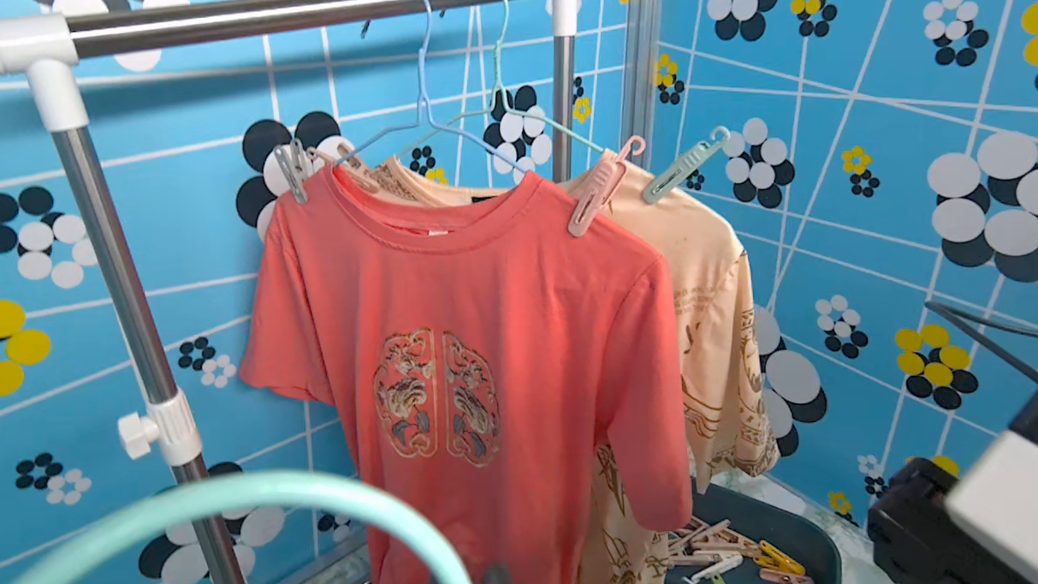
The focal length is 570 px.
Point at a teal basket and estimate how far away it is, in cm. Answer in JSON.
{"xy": [768, 523], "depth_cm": 74.3}
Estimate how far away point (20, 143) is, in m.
0.495
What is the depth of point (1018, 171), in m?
0.595
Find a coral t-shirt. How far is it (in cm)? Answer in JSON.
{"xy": [477, 334], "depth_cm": 50.1}
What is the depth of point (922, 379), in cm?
72.4
